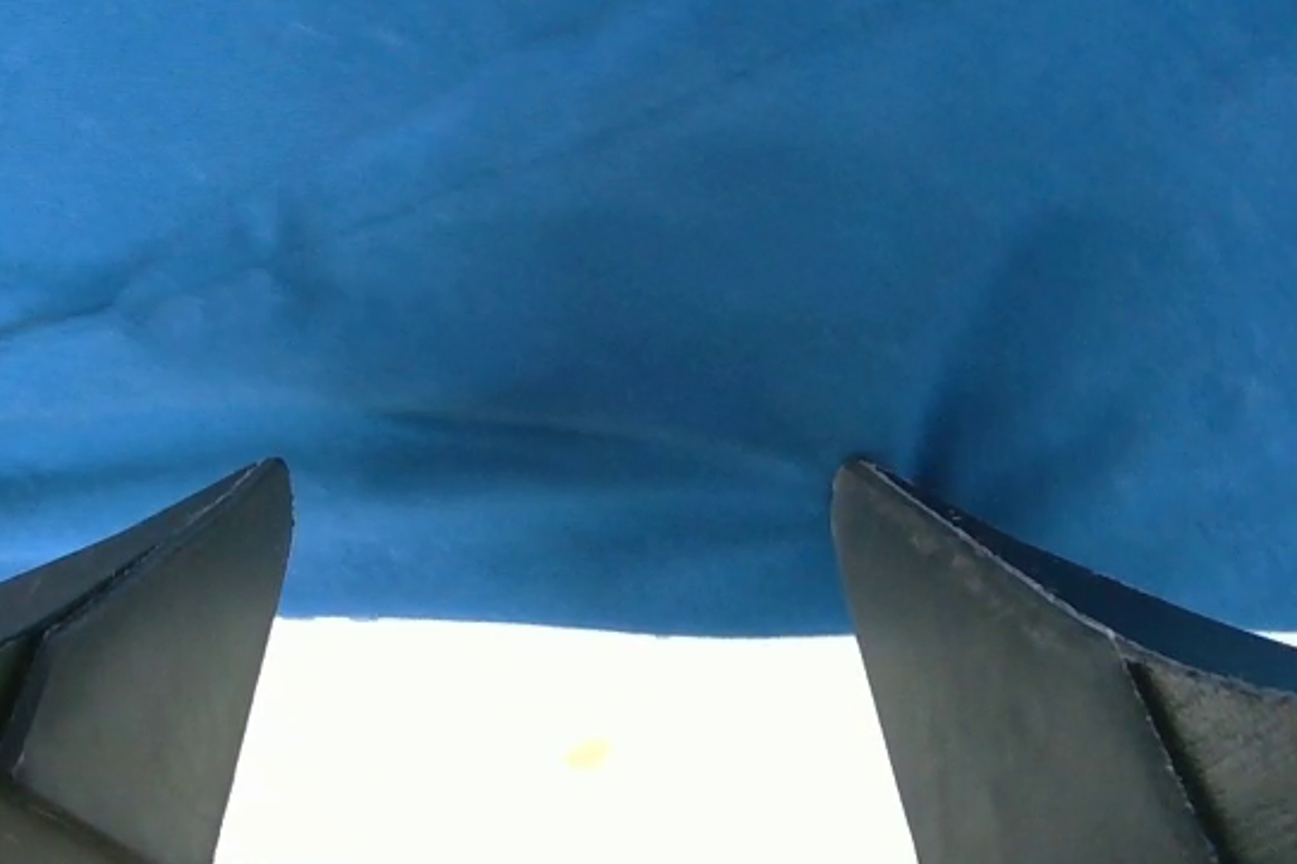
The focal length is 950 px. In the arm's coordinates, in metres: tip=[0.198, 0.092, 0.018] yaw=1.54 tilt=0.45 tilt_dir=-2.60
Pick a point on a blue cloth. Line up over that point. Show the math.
Blue cloth: pixel (568, 161)
Going straight down, the gripper lands at: (570, 460)
Error right in the picture ≈ -0.001 m
Error up in the picture ≈ 0.049 m
Picture right, in the arm's axes = (cos(yaw), sin(yaw)) = (cos(1.54), sin(1.54)) = (0.031, 1.000)
Picture up, in the arm's axes = (-sin(yaw), cos(yaw)) = (-1.000, 0.031)
Move = error right × picture right + error up × picture up = -0.001 × (0.031, 1.000) + 0.049 × (-1.000, 0.031) = (-0.049, 0.001) m
Goal = tip + move = (0.198, 0.092) + (-0.049, 0.001) = (0.149, 0.093) m
Distance to move = √((-0.049)² + 0.001²) = 0.049 m
Lined up to begin with (within 0.02 m)? 0.049 ≥ 0.02, so no
